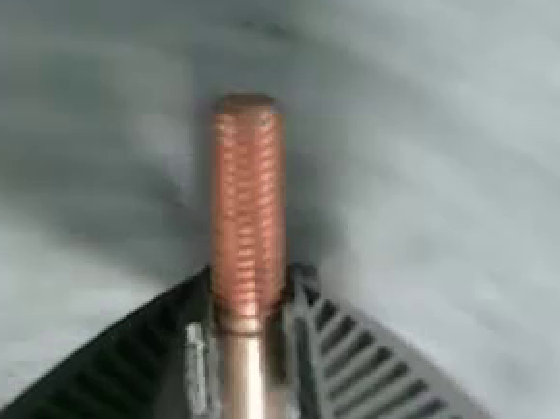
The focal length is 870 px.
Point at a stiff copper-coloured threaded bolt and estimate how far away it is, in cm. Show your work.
Pixel: (248, 138)
Opposite edges: (249, 95), (249, 331)
Apparent span = 331 - 95 = 236 px
True span ≈ 3.2 cm
Depth = focal length * true span / apparent span = 870 * 3.2 / 236 = 11.8 cm
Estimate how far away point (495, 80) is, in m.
0.112
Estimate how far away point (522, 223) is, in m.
0.117
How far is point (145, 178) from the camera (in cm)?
11.7
